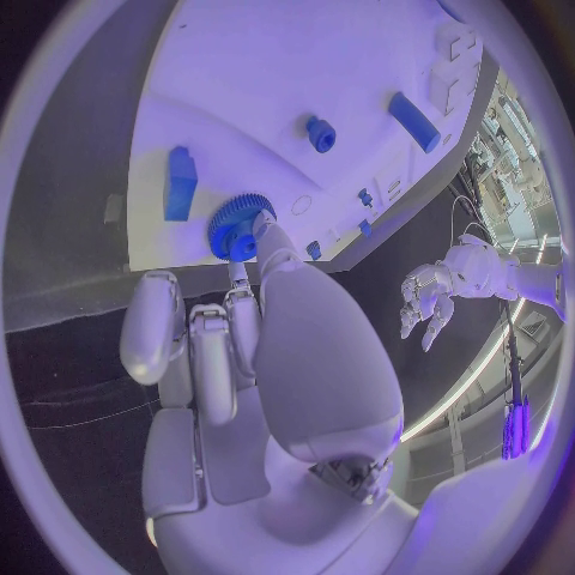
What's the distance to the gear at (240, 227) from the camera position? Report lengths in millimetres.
Its depth is about 118 mm.
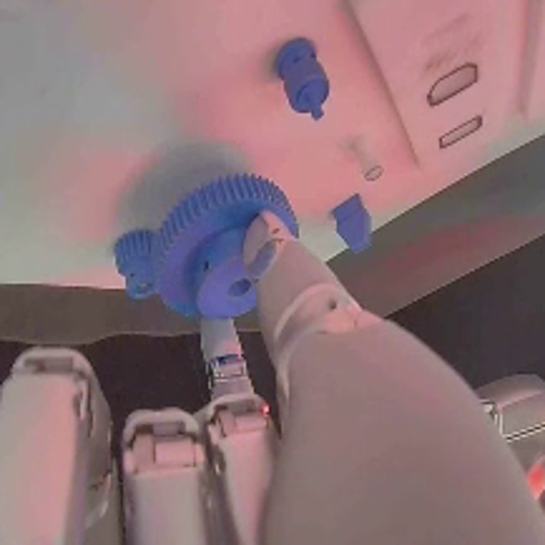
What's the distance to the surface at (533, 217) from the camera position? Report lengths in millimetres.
Its depth is about 360 mm.
